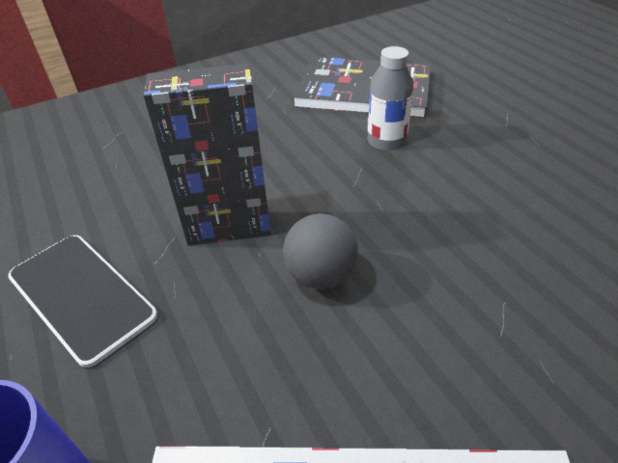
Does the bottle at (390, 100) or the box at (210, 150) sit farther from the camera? The bottle, I'd say.
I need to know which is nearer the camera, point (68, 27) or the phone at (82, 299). The phone at (82, 299) is closest.
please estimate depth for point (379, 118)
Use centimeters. Estimated at 60.1 cm.
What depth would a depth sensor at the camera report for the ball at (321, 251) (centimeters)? About 42.5 cm.
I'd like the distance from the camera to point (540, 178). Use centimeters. 57.7 cm from the camera.
